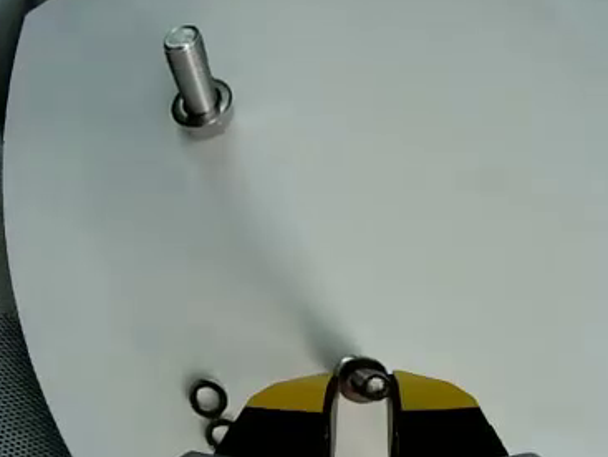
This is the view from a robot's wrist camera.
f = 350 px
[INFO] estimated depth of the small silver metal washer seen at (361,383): 11.8 centimeters
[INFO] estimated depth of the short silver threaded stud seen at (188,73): 15.2 centimeters
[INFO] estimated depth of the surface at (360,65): 21.5 centimeters
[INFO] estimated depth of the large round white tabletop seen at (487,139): 19.6 centimeters
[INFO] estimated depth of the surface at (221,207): 18.0 centimeters
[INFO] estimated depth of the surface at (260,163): 18.9 centimeters
